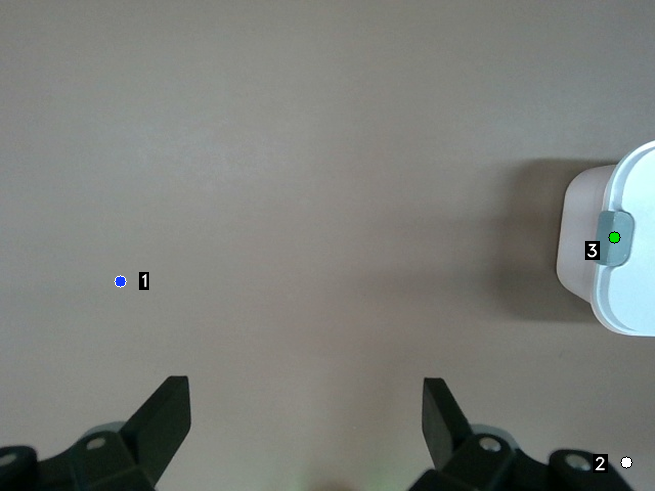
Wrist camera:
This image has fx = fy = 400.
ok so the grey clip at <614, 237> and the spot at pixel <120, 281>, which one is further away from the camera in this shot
the spot at pixel <120, 281>

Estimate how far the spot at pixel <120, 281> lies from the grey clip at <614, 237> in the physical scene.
27.8 inches

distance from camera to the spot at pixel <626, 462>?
27.3 inches

